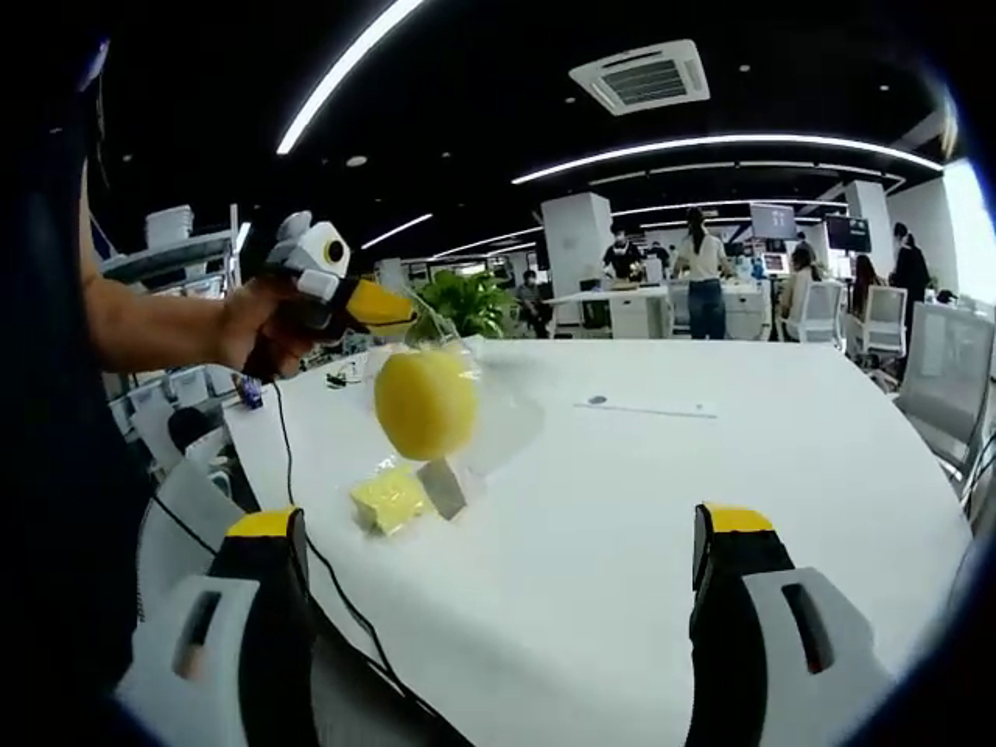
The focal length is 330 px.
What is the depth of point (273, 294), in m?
0.23
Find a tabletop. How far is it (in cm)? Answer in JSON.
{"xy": [654, 514], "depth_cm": 31.5}
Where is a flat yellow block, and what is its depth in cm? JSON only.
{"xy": [388, 498], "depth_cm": 36.5}
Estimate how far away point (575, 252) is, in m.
5.14
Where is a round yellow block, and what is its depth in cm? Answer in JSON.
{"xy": [424, 400], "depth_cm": 18.5}
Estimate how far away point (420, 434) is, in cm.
18.6
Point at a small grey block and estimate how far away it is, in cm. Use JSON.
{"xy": [447, 484], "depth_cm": 20.0}
